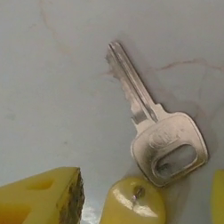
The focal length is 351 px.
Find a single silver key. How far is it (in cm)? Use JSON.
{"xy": [157, 127], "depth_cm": 12.1}
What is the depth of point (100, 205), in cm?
12.7
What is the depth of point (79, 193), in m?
0.096
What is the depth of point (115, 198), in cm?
11.7
